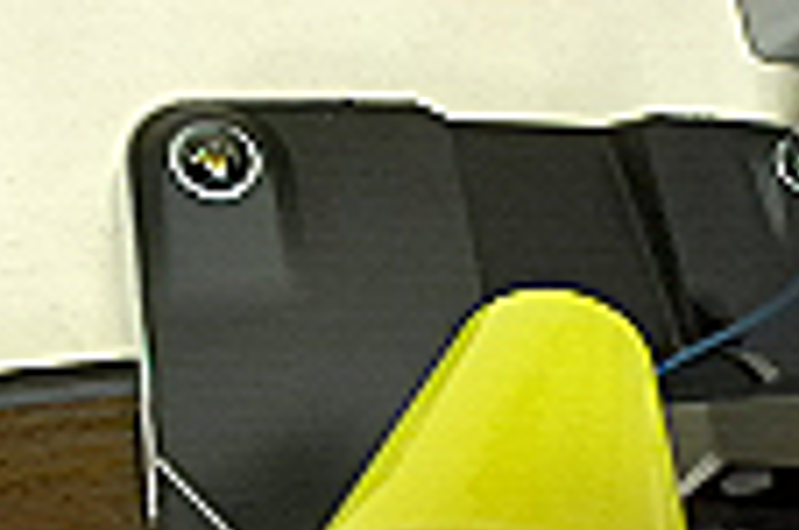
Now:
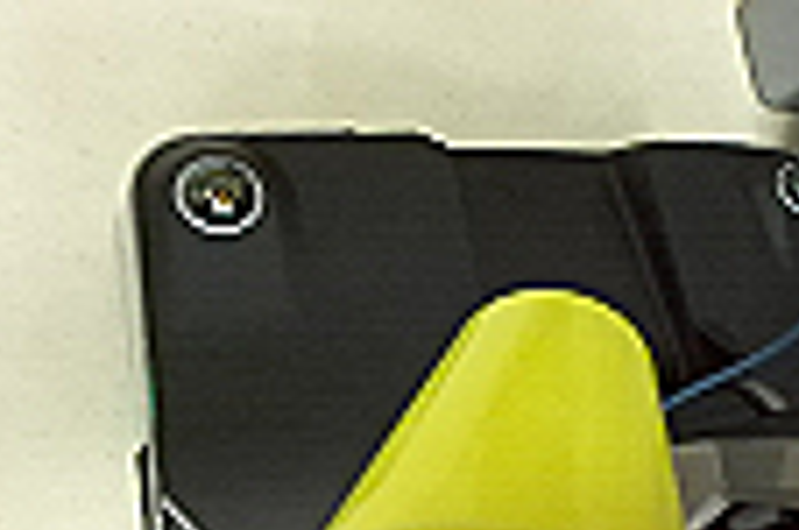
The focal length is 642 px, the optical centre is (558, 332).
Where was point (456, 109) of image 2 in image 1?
[455, 78]
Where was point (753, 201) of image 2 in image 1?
[752, 179]
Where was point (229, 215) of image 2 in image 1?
[223, 180]
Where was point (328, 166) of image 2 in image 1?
[326, 134]
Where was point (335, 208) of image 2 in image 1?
[332, 177]
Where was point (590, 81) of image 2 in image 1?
[591, 53]
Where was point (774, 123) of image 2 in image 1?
[775, 101]
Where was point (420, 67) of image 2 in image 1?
[419, 35]
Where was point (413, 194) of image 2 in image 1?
[411, 164]
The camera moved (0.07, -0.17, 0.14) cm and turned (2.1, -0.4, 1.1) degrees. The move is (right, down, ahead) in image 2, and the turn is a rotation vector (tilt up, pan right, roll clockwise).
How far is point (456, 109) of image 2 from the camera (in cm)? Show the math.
Match in image 1: (455, 78)
Lens distortion: small
Corrected for the turn = (455, 78) rotated by (-2.1, 0.4, -1.1) degrees = (456, 107)
Disparity in y = 107 − 109 = -2 px, too small to triangulate
Depth by eye ≈ 84.3 cm
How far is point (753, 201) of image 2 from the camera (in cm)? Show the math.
Match in image 1: (752, 179)
Lens distortion: small
Corrected for the turn = (752, 179) rotated by (-2.1, 0.4, -1.1) degrees = (753, 200)
Disparity in y = 200 − 201 = -1 px, too small to triangulate
Depth by eye ≈ 64.9 cm
